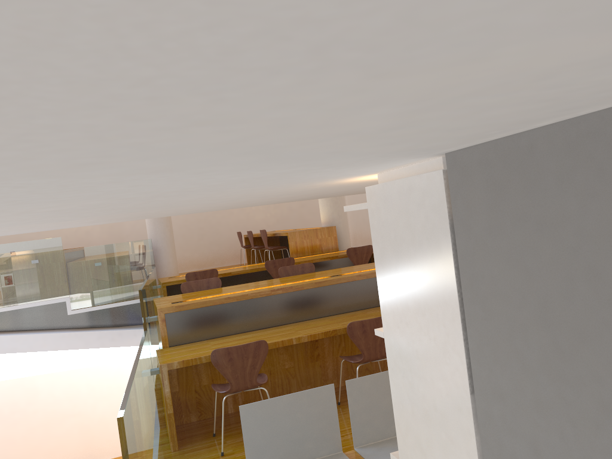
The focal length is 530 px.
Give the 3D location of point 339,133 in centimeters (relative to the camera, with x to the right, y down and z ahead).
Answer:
(4, -10, 57)

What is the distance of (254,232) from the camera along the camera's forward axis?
446 inches

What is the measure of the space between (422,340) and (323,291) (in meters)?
3.42

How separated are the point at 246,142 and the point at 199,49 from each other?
0.98ft

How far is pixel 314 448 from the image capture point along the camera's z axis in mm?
2473

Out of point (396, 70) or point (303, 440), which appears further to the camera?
point (303, 440)

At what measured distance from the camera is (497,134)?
78 cm

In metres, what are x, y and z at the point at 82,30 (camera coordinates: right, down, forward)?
(-0.09, -0.08, 0.21)

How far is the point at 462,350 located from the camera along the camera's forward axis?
3.32 feet

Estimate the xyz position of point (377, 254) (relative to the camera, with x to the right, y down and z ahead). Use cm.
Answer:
(18, 6, 131)

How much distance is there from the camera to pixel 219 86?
0.32m

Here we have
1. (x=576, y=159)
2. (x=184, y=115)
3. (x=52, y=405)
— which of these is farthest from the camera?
(x=52, y=405)

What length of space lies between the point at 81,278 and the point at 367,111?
23.0 feet

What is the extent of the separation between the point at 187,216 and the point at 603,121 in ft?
34.8

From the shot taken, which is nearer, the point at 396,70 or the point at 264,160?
the point at 396,70

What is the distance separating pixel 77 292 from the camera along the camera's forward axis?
22.2 ft

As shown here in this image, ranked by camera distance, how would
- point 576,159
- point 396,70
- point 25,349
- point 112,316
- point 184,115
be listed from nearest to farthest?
point 396,70, point 184,115, point 576,159, point 25,349, point 112,316

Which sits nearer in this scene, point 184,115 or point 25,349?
point 184,115

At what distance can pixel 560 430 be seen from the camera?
792 mm

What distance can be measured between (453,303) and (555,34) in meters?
0.77

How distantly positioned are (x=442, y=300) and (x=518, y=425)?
0.27 m

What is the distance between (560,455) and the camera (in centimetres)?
80

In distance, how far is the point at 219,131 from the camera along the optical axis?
47 centimetres
